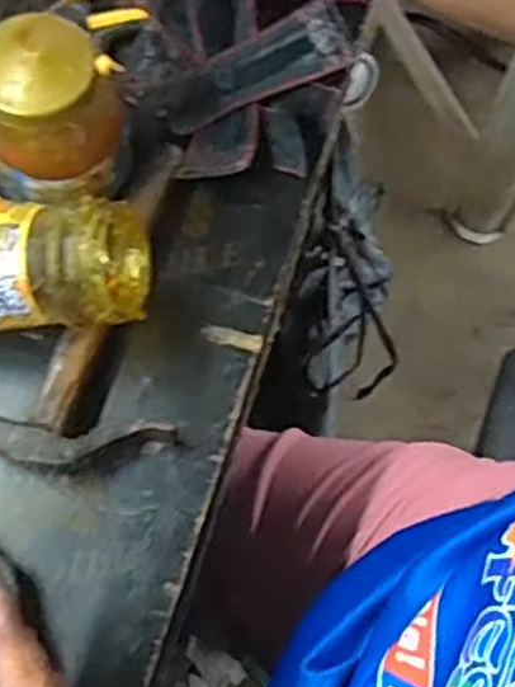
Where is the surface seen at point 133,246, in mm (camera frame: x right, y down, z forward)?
(-59, -46, 409)

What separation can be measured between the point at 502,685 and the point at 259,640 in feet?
1.278

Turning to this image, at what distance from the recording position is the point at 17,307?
0.386 metres

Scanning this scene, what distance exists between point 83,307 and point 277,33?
0.193 meters

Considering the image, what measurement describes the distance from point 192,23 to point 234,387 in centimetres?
20.8

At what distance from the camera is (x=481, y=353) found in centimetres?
121.6

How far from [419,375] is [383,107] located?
36.7 centimetres

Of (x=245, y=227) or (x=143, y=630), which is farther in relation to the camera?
(x=245, y=227)

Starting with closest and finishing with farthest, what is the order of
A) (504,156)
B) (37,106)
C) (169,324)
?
(37,106) < (169,324) < (504,156)

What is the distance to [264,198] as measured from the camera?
46.7 cm

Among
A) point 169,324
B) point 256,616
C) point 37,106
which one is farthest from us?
point 256,616

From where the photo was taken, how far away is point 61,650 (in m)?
0.390

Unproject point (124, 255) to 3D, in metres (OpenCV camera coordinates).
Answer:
(-0.064, -0.042, 0.411)

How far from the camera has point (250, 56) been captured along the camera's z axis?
47.4 centimetres

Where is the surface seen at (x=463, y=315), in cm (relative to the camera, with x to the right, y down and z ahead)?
(29.3, -3.9, 123.3)

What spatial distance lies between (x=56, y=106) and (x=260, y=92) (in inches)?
5.29

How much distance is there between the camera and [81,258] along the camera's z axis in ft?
1.201

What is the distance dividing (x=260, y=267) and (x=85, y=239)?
113mm

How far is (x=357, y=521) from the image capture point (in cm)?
54.5

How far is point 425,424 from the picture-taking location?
1164 millimetres

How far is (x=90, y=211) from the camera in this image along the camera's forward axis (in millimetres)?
386

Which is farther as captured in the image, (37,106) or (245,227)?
(245,227)

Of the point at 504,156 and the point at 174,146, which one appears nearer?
the point at 174,146
